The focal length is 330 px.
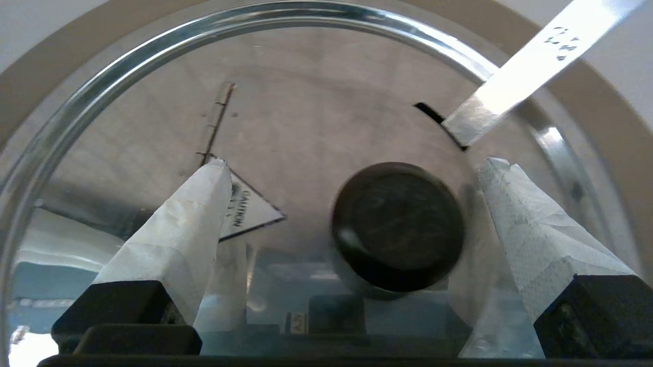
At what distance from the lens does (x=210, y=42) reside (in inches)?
6.62

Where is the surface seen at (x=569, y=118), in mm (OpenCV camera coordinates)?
(108, -32, 147)

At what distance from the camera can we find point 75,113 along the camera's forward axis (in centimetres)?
14.9

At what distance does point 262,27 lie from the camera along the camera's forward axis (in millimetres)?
169

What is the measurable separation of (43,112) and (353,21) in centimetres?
14.9

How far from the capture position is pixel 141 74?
16.3cm

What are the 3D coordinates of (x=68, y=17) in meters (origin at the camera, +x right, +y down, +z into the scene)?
(-0.142, -0.094, 0.180)

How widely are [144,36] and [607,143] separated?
0.219 m

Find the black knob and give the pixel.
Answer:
(398, 225)

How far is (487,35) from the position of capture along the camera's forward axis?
0.165 meters

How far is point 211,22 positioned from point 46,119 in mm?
87

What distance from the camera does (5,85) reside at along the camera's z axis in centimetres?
15.2

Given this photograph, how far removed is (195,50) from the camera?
0.551 ft

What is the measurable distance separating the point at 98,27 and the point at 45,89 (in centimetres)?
4.2

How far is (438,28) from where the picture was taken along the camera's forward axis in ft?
0.531
